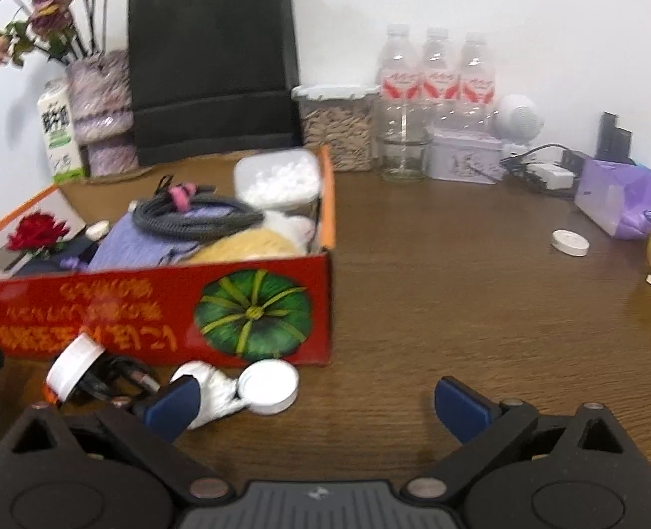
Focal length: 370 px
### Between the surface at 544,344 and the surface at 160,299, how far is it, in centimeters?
22.7 centimeters.

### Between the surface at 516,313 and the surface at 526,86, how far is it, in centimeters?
49.9 centimeters.

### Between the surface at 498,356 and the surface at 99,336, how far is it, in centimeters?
23.6 centimeters.

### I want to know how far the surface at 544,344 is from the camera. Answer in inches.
8.0 inches.

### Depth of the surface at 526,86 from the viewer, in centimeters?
52.2 centimeters.

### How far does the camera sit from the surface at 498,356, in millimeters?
199 millimeters.

